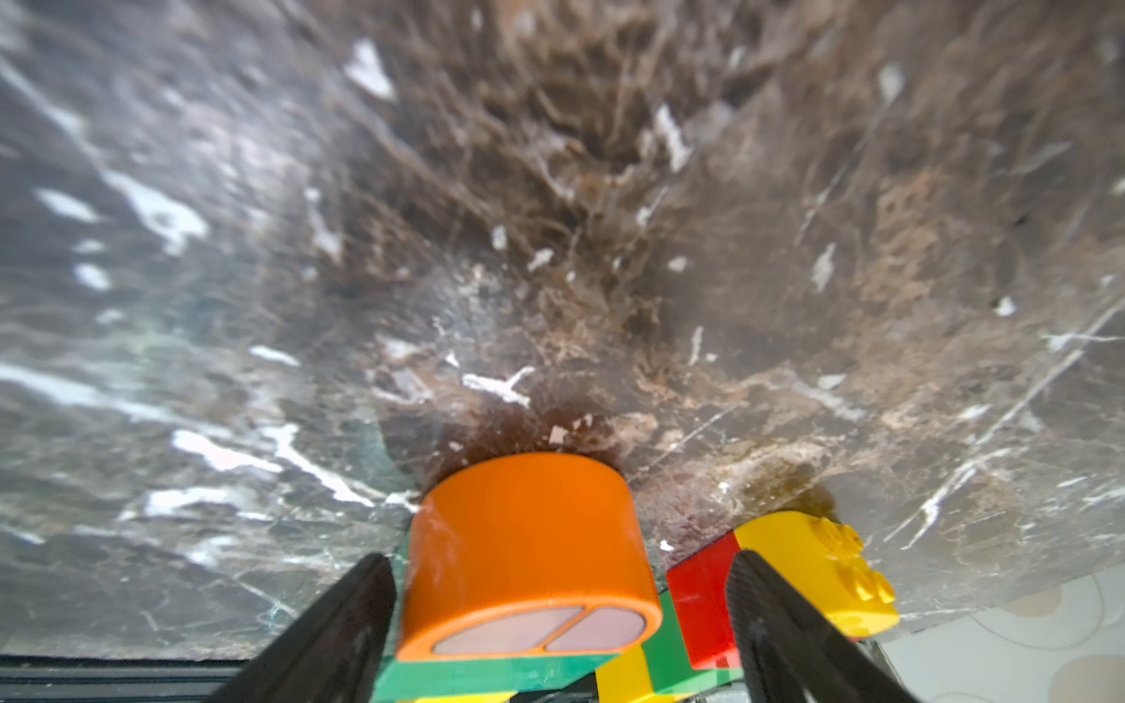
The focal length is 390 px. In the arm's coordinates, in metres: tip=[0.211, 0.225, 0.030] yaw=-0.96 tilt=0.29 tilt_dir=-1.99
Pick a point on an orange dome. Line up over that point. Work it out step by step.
Orange dome: at (522, 548)
Going straight down, the gripper lands at: (563, 574)
Error right in the image ~ -0.009 m
Error up in the image ~ 0.017 m
Image right, in the arm's axes = (cos(yaw), sin(yaw)) = (cos(-0.96), sin(-0.96)) = (0.574, -0.819)
Image up, in the arm's axes = (-sin(yaw), cos(yaw)) = (0.819, 0.574)
Move = error right * image right + error up * image up = -0.009 * (0.574, -0.819) + 0.017 * (0.819, 0.574) = (0.009, 0.017) m
New position = tip + move = (0.211, 0.225) + (0.009, 0.017) = (0.220, 0.242) m
Length of the move = sqrt(0.009**2 + 0.017**2) = 0.019 m
Lined up already (within 0.02 m)? 0.019 < 0.02, so yes
